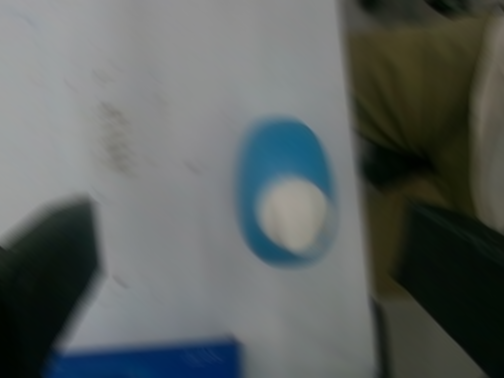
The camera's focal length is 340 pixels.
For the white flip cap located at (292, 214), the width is 3.2 centimeters.
